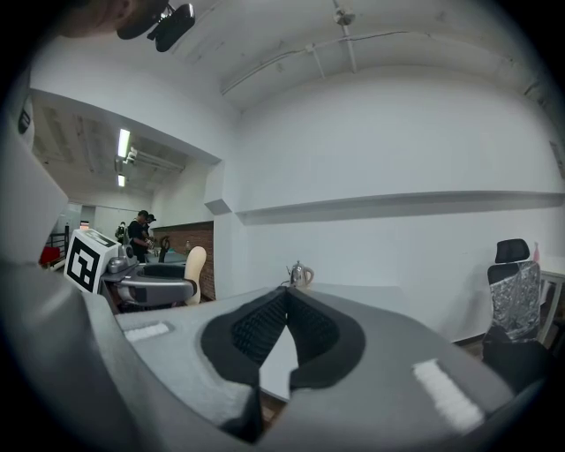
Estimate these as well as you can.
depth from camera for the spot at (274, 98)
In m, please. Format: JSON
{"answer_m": 1.34}

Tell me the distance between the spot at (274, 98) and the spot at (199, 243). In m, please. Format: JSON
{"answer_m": 2.48}

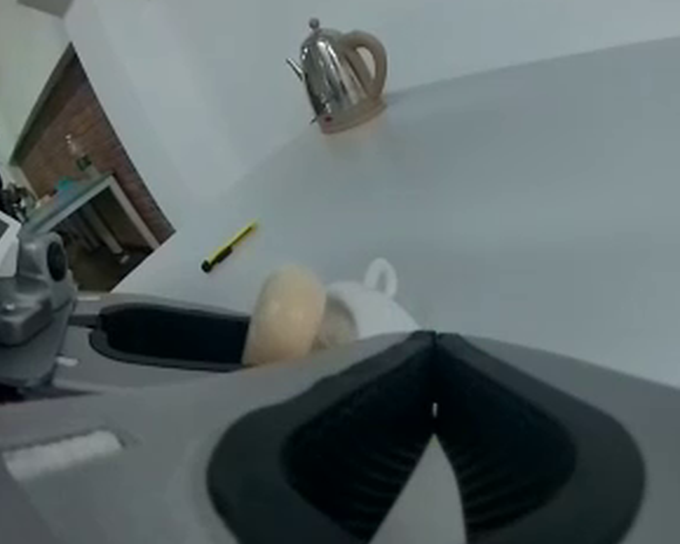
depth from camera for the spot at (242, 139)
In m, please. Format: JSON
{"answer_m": 1.21}

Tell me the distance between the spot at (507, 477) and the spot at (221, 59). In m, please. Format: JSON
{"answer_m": 1.21}

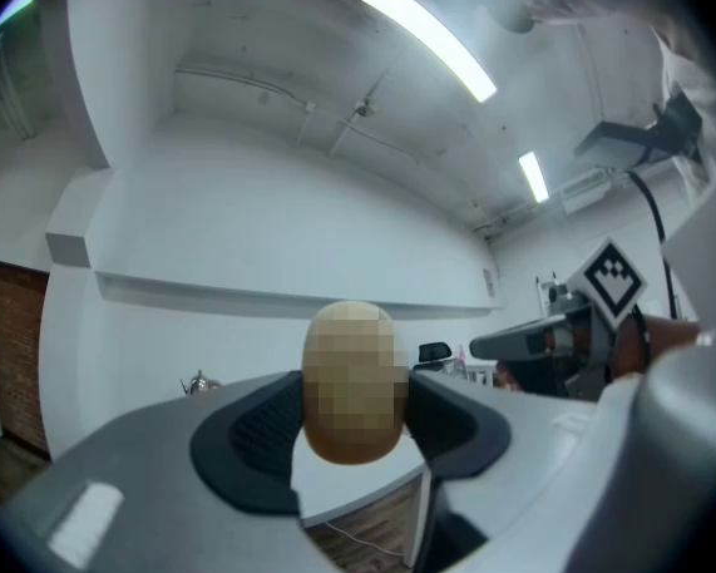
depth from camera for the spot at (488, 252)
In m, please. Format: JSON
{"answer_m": 3.59}

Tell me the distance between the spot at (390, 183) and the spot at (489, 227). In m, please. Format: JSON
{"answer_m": 2.49}

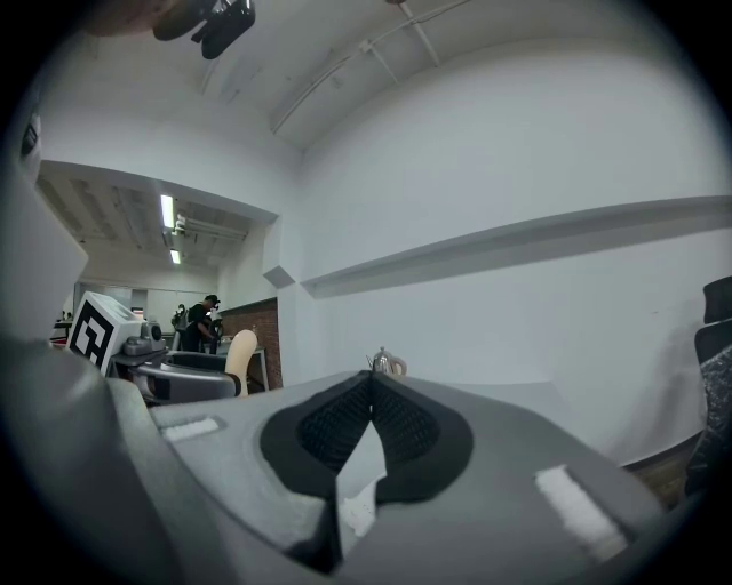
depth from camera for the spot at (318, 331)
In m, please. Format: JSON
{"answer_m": 1.39}

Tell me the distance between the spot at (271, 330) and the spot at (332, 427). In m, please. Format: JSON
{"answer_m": 2.39}

